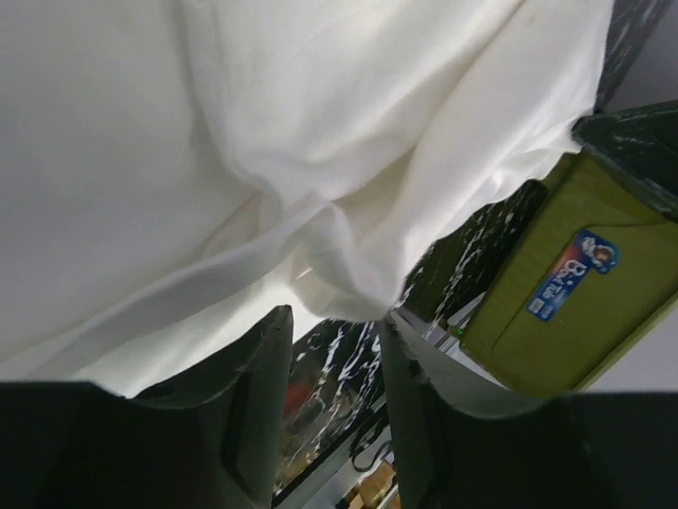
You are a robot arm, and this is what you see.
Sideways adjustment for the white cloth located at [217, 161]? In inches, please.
Best guess: 1.1 in left.

